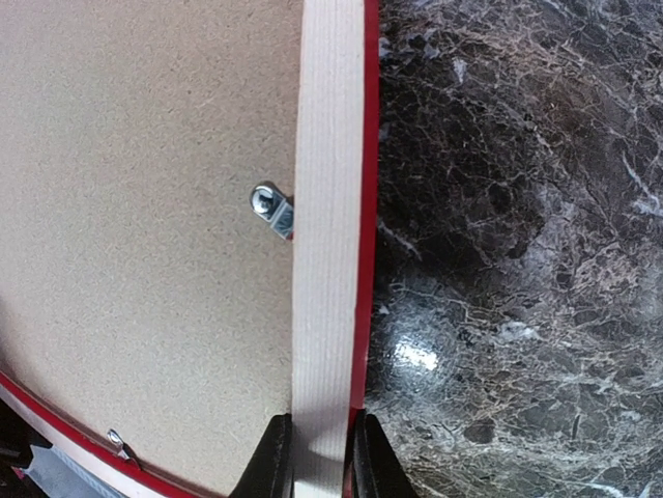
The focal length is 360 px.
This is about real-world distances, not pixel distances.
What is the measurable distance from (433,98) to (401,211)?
42 millimetres

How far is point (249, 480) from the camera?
61 millimetres

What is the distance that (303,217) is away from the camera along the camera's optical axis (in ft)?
0.250

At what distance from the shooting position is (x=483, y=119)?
0.356 ft

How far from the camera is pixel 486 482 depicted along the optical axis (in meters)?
0.147

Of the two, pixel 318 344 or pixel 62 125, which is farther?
pixel 62 125

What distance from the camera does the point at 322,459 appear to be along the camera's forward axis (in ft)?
0.276

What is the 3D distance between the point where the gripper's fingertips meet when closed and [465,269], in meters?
0.076

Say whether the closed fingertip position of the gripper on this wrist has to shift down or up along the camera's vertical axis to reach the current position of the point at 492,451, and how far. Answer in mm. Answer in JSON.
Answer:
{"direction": "down", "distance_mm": 47}

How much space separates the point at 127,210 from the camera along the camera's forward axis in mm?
131

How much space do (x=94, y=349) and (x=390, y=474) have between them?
0.533 ft

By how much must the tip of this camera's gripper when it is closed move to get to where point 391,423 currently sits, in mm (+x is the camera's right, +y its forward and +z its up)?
(32, 59, -31)

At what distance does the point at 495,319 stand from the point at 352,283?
0.266 ft

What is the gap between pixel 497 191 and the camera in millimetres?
114

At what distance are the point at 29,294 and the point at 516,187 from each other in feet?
0.862

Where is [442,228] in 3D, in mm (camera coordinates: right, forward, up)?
(44, 123, 8)

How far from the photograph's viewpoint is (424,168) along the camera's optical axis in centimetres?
12.0

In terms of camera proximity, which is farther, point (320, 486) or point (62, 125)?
point (62, 125)

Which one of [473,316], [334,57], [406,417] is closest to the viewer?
[334,57]

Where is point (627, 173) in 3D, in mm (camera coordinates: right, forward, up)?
(112, 95, 28)

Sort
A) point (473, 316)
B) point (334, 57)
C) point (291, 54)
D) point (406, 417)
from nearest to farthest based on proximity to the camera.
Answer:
point (334, 57) → point (291, 54) → point (473, 316) → point (406, 417)

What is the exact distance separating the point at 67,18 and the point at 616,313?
0.981ft

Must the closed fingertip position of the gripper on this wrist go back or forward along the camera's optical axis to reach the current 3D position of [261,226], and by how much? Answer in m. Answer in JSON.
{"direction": "forward", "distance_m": 0.023}

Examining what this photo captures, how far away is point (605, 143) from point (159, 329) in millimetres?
191

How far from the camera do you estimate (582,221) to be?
0.105 meters

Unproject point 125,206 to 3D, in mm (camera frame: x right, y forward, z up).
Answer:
(-82, 132, 18)

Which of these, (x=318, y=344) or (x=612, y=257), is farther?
(x=612, y=257)
